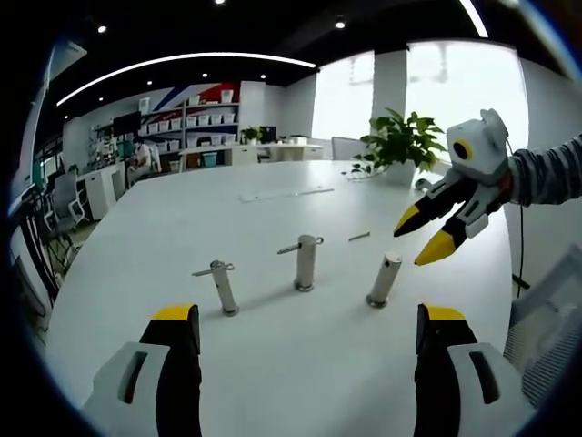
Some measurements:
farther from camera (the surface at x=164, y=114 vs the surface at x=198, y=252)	The surface at x=164, y=114
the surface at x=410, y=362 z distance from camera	12 cm
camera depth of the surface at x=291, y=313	18 cm
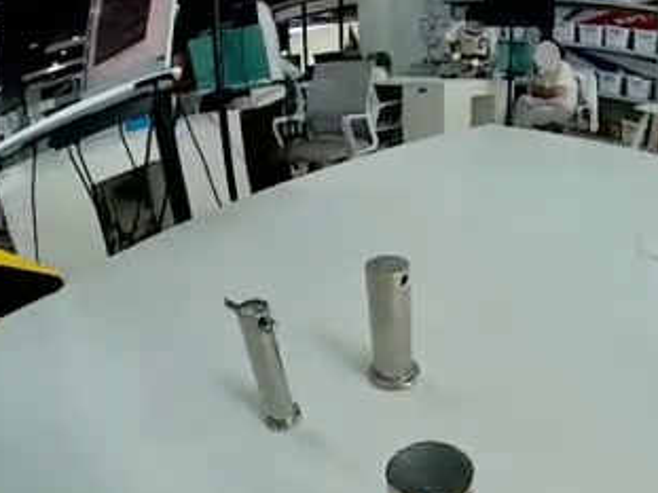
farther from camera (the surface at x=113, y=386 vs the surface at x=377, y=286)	The surface at x=113, y=386
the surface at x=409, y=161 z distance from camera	66 cm
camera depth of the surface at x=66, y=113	42 cm
